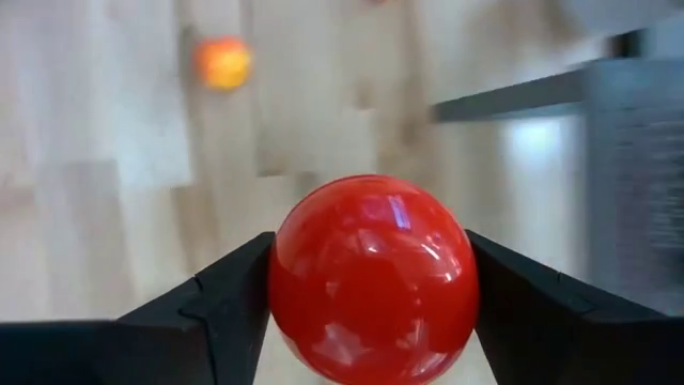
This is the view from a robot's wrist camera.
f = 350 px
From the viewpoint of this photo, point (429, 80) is 282mm away.
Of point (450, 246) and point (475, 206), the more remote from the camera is point (475, 206).
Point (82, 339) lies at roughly 34mm from the camera.
